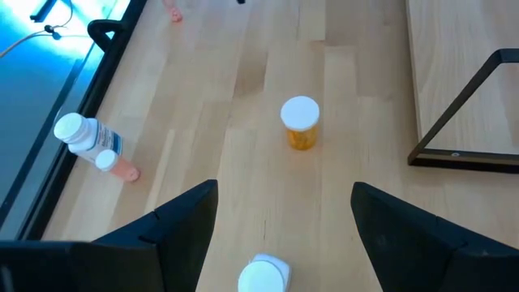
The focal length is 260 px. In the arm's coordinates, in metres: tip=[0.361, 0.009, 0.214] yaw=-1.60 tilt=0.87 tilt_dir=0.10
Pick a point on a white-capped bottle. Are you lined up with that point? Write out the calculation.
White-capped bottle: pixel (263, 274)
Where the gripper would land, going straight down: (301, 258)
Gap right in the picture: about -0.031 m
Gap up in the picture: about -0.022 m
Picture right, in the arm's axes = (cos(yaw), sin(yaw)) = (cos(-1.60), sin(-1.60)) = (-0.029, -1.000)
Picture up, in the arm's axes = (-sin(yaw), cos(yaw)) = (1.000, -0.029)
Move = gap right * picture right + gap up * picture up = -0.031 * (-0.029, -1.000) + (-0.022) * (1.000, -0.029) = (-0.021, 0.032) m
New position = tip + move = (0.361, 0.009) + (-0.021, 0.032) = (0.340, 0.041) m
Length of the move = sqrt((-0.021)^2 + 0.032^2) = 0.038 m
Lined up (within 0.02 m)? 0.038 >= 0.02, so no
